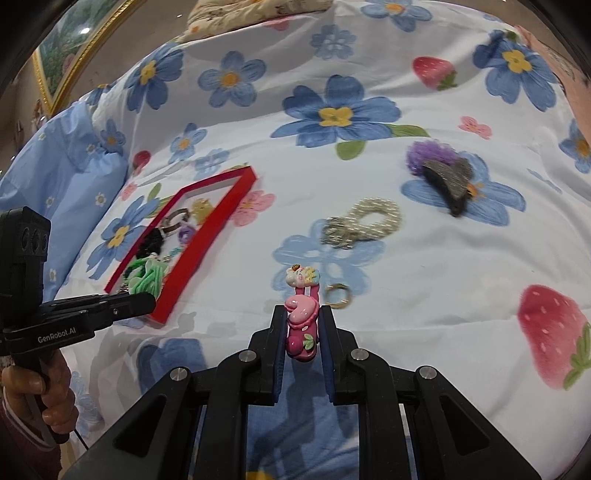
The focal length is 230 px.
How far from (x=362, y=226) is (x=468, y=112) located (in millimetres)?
432

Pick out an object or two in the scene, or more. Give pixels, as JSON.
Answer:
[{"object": "light blue pillow", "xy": [62, 177]}, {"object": "cream patterned cushion", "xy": [258, 9]}]

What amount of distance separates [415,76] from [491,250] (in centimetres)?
46.1

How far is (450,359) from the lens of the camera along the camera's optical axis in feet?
0.398

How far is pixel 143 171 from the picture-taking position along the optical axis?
0.599 m

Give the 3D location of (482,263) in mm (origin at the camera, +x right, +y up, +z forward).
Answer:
(169, -9, 161)

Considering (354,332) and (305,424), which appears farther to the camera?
(354,332)

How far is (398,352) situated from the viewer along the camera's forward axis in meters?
0.139

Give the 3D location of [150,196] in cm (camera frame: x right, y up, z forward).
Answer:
(-40.9, 15.6, 51.2)

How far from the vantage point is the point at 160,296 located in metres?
0.214

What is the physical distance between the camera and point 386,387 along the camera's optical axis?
0.196 ft

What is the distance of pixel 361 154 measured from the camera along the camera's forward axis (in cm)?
32.6

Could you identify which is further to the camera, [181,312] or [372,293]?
[181,312]

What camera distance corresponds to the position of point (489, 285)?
14.5 cm

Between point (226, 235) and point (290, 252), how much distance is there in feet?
0.356

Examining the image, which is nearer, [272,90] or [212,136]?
[272,90]

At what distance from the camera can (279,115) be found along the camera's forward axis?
48.4cm

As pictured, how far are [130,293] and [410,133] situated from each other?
1.564ft
